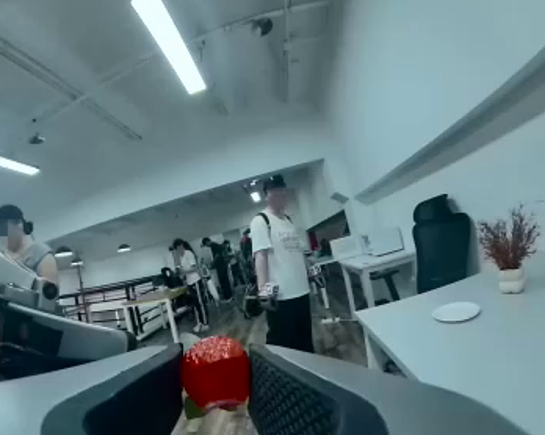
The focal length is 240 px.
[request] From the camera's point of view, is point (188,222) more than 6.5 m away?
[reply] no
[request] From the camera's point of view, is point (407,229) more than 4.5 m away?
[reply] no
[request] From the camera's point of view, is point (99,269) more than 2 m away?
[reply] yes
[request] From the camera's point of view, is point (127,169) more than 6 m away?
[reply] no
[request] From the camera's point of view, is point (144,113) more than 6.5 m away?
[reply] no
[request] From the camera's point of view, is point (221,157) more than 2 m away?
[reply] yes
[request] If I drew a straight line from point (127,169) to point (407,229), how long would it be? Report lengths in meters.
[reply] 3.88 m
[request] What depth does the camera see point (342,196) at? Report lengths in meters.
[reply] 3.22 m
